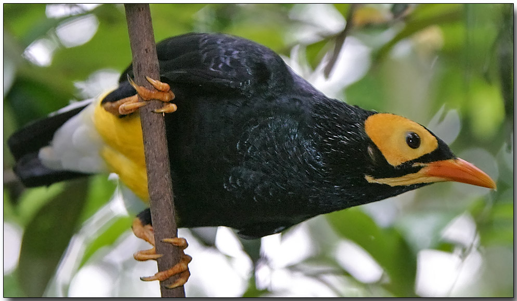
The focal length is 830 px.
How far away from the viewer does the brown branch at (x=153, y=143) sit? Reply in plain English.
In camera coordinates, the brown branch at (x=153, y=143) has a depth of 13.6 inches.
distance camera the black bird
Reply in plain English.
From where the picture was taken, the black bird is about 14.8 inches away.
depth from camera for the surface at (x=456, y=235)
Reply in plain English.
The camera's distance to the surface at (x=456, y=235) comes out to 16.8 inches.
